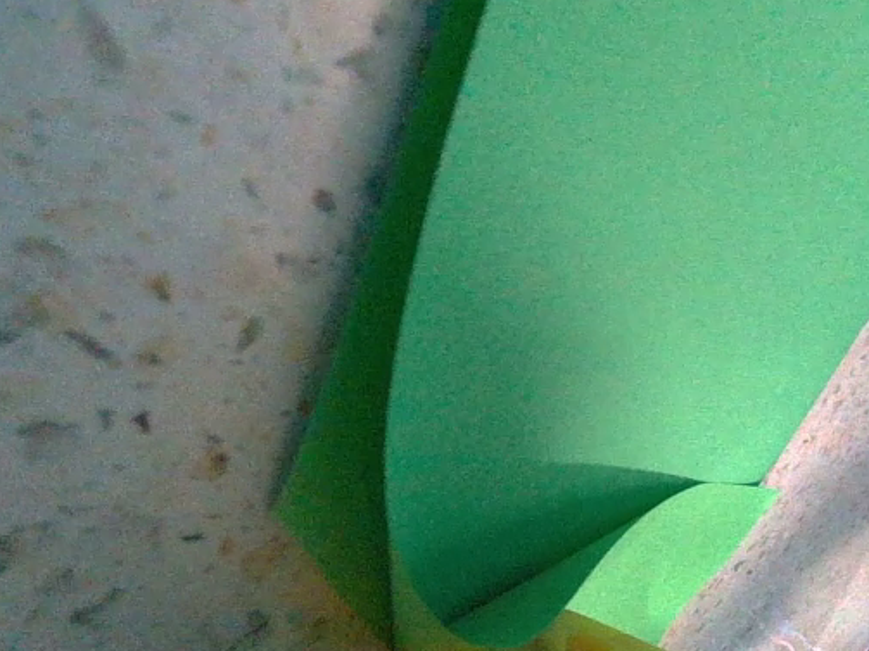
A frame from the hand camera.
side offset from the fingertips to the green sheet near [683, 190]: Right by 1.4cm
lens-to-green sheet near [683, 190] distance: 6.4cm
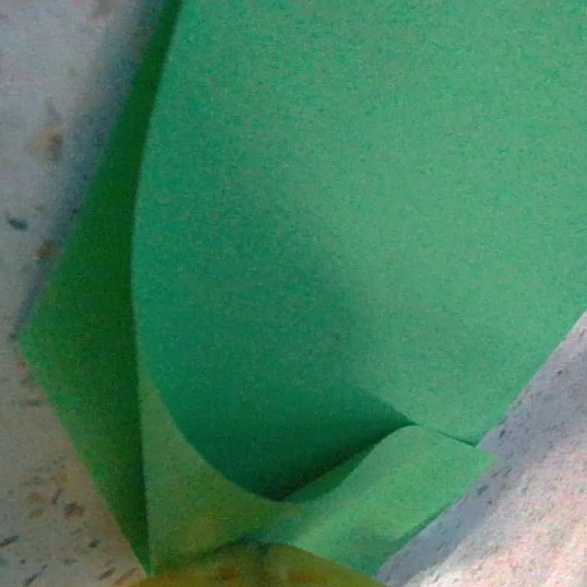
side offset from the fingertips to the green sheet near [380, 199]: Right by 1.3cm
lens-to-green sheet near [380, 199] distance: 6.6cm
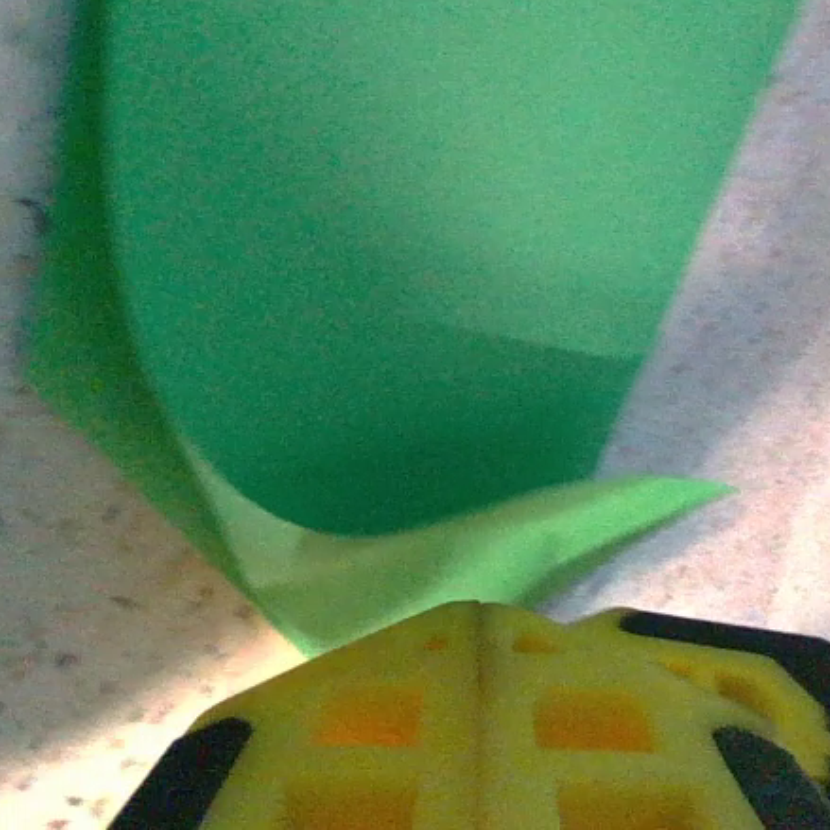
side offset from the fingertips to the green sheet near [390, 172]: Left by 1.0cm
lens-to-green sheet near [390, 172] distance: 7.7cm
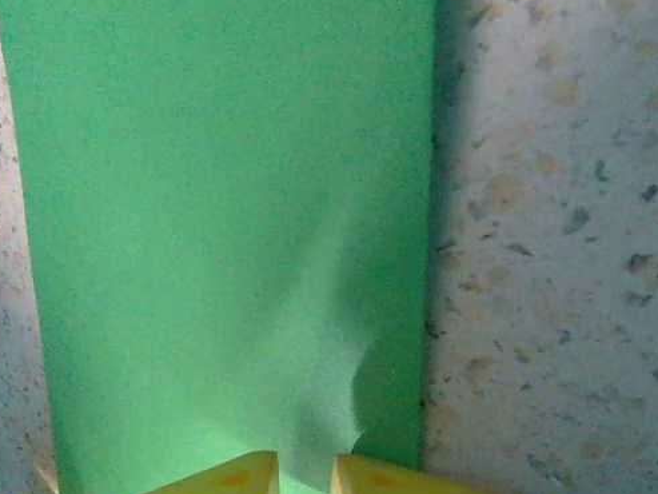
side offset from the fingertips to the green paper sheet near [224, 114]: Left by 1.4cm
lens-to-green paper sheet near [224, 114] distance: 8.1cm
